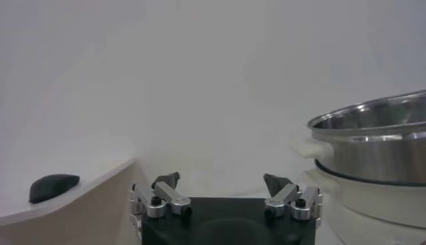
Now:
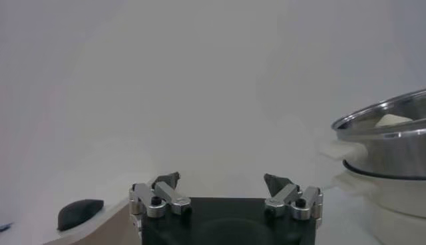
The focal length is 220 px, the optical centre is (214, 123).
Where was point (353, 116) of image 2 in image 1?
[330, 116]
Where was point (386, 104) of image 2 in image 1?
[363, 107]
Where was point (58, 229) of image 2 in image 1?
[30, 201]
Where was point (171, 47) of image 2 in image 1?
[160, 26]
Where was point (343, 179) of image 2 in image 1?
[311, 175]
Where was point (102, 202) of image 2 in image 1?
[77, 177]
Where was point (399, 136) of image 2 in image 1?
[366, 140]
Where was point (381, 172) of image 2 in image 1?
[345, 173]
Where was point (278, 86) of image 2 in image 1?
[265, 77]
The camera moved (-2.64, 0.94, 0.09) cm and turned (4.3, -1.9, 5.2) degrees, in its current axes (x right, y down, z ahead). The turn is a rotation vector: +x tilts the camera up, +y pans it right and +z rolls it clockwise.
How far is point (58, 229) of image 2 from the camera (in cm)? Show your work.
Same point in image 1: (30, 201)
Lens distortion: small
Without the rotation = (30, 201) rotated by (-4.3, 1.9, -5.2) degrees = (45, 234)
Shift in x = 45 − 58 = -13 px
Pixels from centre = 45 − 214 = -169 px
Depth = (focal length × move right − pixels from centre × move ahead) / shift = (220 × (-2.64) − (-169) × 0.09) / (-13) = (-580.8 − (-15.21)) / (-13) = -565.59 / (-13) = 43.5 cm
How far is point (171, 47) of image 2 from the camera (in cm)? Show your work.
Same point in image 1: (160, 26)
Lens distortion: small
Without the rotation = (160, 26) rotated by (-4.3, 1.9, -5.2) degrees = (162, 50)
Shift in x = 162 − 171 = -9 px, too small to triangulate
Estimated depth ≈ 62.8 cm
